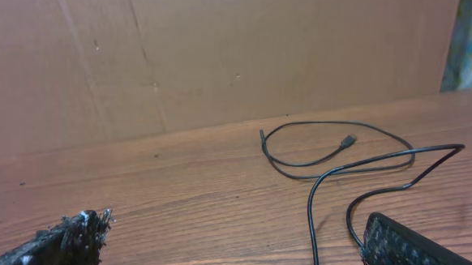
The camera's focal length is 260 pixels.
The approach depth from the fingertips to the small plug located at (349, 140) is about 34.7 cm.
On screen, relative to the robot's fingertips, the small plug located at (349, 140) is higher.
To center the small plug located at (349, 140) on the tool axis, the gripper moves 19.6 cm right and 14.3 cm down.
